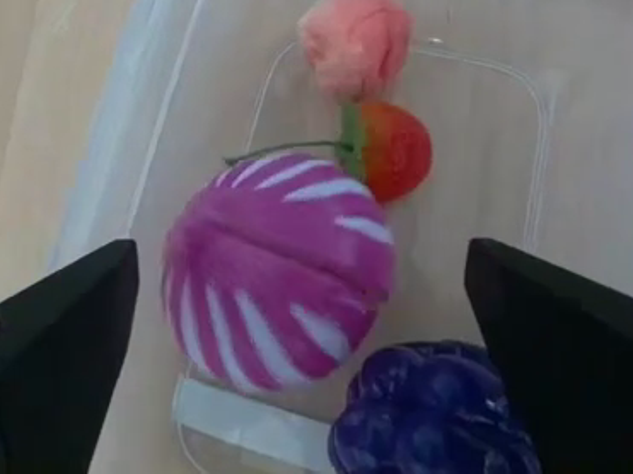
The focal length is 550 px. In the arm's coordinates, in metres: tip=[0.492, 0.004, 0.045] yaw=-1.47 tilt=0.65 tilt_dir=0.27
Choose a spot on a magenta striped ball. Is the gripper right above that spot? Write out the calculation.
Magenta striped ball: pixel (278, 270)
Where the gripper would land: (307, 268)
Offset right in the image ≈ -0.005 m
Offset up in the image ≈ 0.000 m
Image right, in the arm's axes = (cos(yaw), sin(yaw)) = (cos(-1.47), sin(-1.47)) = (0.101, -0.995)
Image up, in the arm's axes = (-sin(yaw), cos(yaw)) = (0.995, 0.101)
Move = offset right × image right + offset up × image up = -0.005 × (0.101, -0.995) + 0.000 × (0.995, 0.101) = (-0.001, 0.005) m
Target = tip + move = (0.492, 0.004) + (-0.001, 0.005) = (0.491, 0.009) m
Length of the move = √((-0.001)² + 0.005²) = 0.005 m
Lined up (within 0.02 m)? 0.005 < 0.02, so yes
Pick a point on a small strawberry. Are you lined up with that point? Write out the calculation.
Small strawberry: pixel (393, 152)
Where the gripper would land: (307, 268)
Offset right in the image ≈ 0.020 m
Offset up in the image ≈ 0.031 m
Image right, in the arm's axes = (cos(yaw), sin(yaw)) = (cos(-1.47), sin(-1.47)) = (0.101, -0.995)
Image up, in the arm's axes = (-sin(yaw), cos(yaw)) = (0.995, 0.101)
Move = offset right × image right + offset up × image up = 0.020 × (0.101, -0.995) + 0.031 × (0.995, 0.101) = (0.033, -0.017) m
Target = tip + move = (0.492, 0.004) + (0.033, -0.017) = (0.525, -0.013) m
Length of the move = √(0.033² + (-0.017)²) = 0.037 m
Lined up (within 0.02 m)? 0.037 ≥ 0.02, so no
